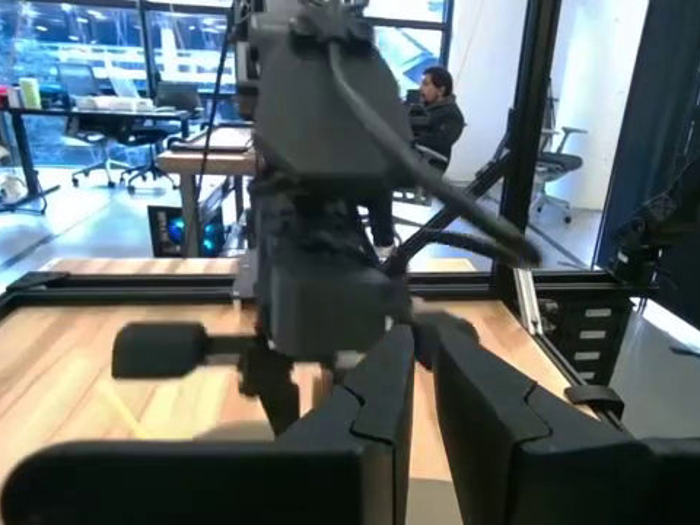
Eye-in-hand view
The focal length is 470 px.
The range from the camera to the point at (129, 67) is 396 cm.
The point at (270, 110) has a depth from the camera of 19 cm.
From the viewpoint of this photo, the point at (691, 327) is 220 cm away.
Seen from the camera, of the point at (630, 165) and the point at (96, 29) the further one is the point at (96, 29).
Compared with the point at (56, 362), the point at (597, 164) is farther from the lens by 281 cm.
